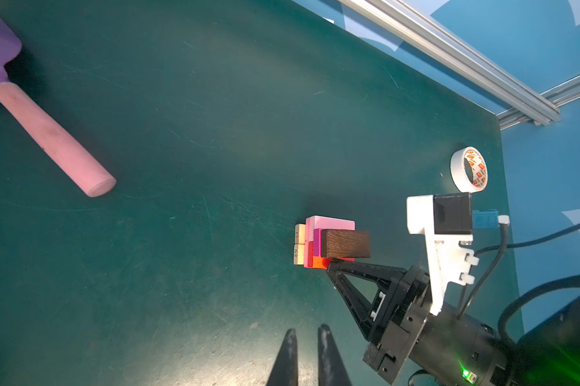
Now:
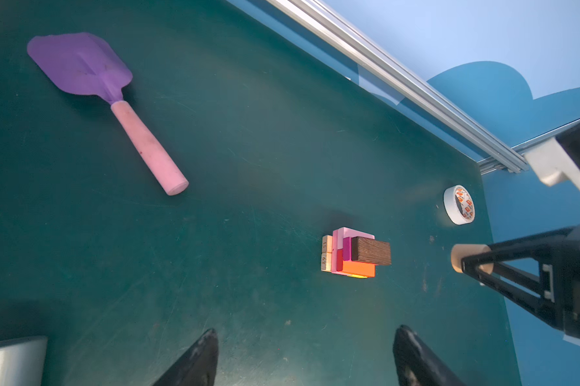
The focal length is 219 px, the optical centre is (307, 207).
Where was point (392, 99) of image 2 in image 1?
[388, 43]
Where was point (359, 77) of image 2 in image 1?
[344, 18]
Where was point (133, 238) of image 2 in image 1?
[55, 252]
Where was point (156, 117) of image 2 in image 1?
[67, 99]
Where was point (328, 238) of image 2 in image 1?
[301, 228]
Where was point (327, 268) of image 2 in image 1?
[300, 261]
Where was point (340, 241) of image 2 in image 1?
[311, 231]
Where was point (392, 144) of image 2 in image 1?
[387, 104]
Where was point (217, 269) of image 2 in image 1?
[164, 275]
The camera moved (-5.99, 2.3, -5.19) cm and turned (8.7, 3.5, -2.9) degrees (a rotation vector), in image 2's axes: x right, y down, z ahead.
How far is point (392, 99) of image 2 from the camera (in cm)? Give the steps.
Same point in image 1: (388, 43)
Lens distortion: small, but non-square pixels can throw off triangulation
Depth by eye ≈ 51.6 cm
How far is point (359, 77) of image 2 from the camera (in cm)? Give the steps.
Same point in image 1: (344, 18)
Lens distortion: small, but non-square pixels can throw off triangulation
Depth by eye ≈ 47.2 cm
